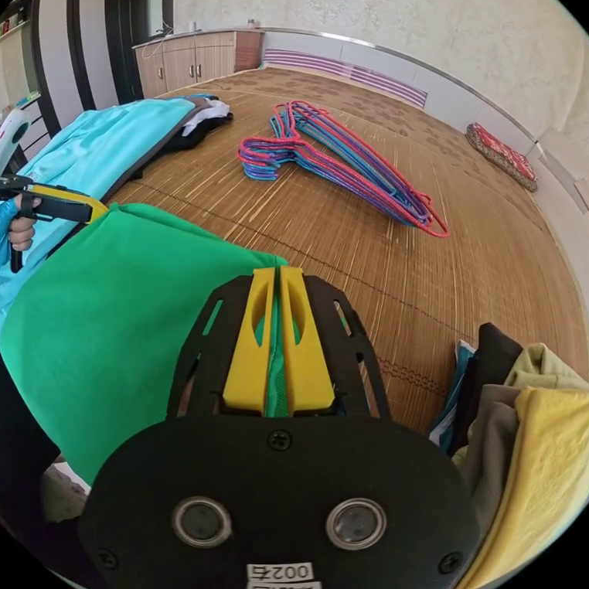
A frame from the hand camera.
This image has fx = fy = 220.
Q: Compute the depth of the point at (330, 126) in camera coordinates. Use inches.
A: That's 14.6 in.
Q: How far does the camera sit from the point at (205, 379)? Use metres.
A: Somewhere near 0.064 m.
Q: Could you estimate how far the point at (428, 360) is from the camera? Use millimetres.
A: 227 mm.
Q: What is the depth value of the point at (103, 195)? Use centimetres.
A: Roughly 23.4 cm from the viewpoint.
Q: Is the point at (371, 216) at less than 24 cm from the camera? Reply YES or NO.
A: NO
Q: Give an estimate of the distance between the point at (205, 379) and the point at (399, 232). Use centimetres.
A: My estimate is 34.8 cm.
